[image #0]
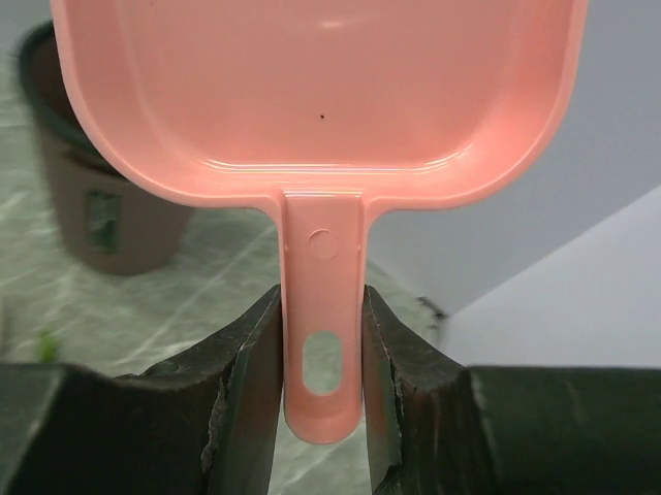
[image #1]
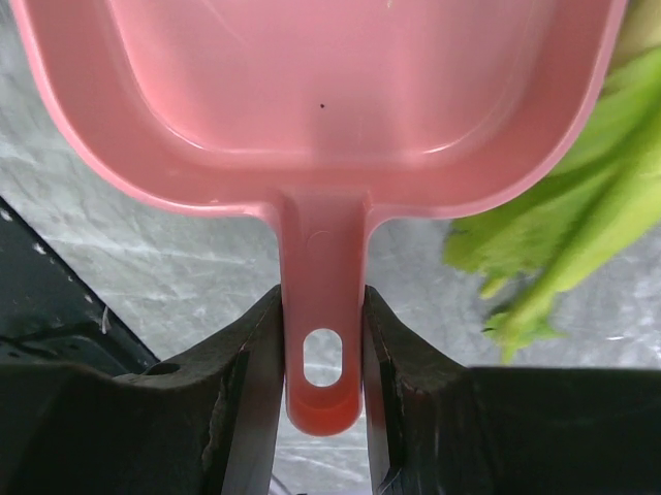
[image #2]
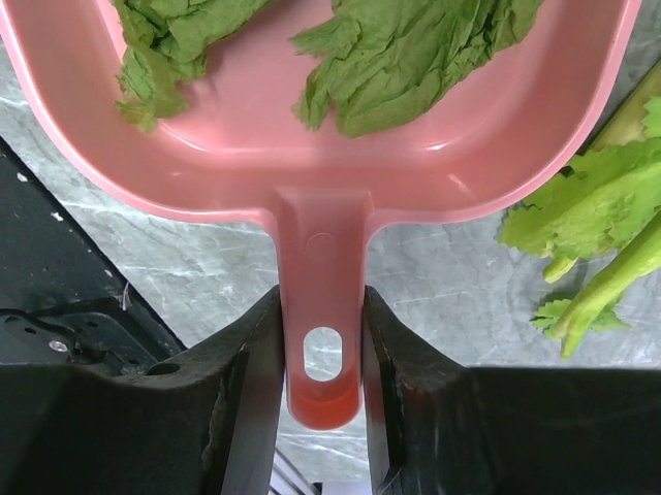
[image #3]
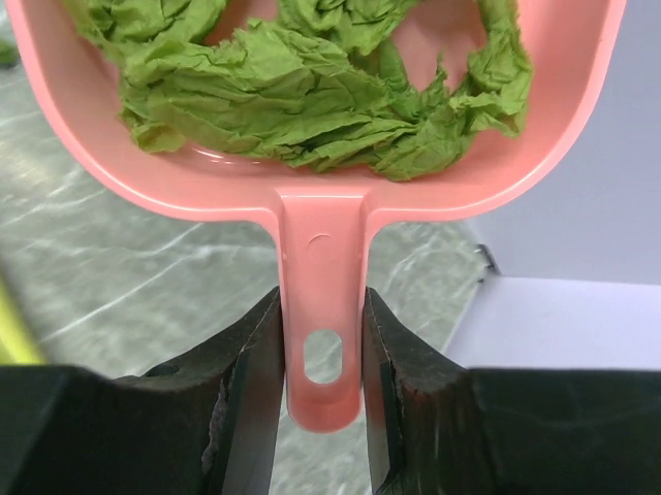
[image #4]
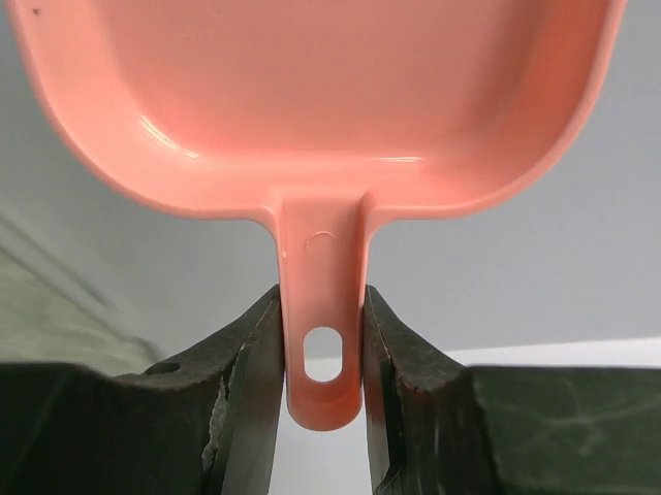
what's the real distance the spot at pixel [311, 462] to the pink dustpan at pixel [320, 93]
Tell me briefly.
Looks like 48.1 centimeters.
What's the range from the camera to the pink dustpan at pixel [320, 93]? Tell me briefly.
I'd estimate 12.4 centimeters.
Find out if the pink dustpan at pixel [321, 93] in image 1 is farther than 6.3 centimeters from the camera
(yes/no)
yes
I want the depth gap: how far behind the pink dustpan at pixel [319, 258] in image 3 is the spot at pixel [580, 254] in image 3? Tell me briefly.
41.7 centimeters, approximately.
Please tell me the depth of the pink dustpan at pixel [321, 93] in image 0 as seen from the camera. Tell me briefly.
It's roughly 13.6 centimeters from the lens.
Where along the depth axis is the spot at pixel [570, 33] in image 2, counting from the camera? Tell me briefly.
That's 10.3 centimeters.
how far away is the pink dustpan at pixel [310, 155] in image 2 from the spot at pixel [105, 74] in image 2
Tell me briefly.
About 6.4 centimeters.
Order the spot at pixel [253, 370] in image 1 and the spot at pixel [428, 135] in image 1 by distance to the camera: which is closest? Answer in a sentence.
It looks like the spot at pixel [253, 370] in image 1 is nearer.
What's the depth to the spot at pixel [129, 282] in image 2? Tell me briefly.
Roughly 20.6 centimeters from the viewpoint.
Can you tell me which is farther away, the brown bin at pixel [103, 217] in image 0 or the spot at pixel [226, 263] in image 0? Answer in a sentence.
The farther one is the spot at pixel [226, 263] in image 0.
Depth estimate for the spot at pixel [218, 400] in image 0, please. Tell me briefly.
Roughly 6.1 centimeters from the viewpoint.
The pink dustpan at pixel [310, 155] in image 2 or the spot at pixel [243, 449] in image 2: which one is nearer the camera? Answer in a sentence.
The spot at pixel [243, 449] in image 2 is nearer the lens.
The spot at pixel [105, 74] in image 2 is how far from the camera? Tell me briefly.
Its depth is about 11.5 centimeters.
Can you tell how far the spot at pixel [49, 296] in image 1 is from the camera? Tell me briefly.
21.2 centimeters.
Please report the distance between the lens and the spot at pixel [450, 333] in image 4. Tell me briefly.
Close to 50.1 centimeters.
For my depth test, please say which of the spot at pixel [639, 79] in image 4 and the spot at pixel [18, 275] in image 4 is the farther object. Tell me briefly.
The spot at pixel [18, 275] in image 4, I'd say.
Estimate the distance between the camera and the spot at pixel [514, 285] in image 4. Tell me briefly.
Maybe 42.6 centimeters.
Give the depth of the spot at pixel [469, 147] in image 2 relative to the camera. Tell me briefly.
Close to 13.1 centimeters.
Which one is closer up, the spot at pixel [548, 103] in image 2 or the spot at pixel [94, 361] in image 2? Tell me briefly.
The spot at pixel [548, 103] in image 2 is in front.
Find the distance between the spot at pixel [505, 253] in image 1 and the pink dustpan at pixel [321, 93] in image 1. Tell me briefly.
Close to 9.5 centimeters.
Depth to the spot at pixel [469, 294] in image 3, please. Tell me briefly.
The depth is 64.9 centimeters.
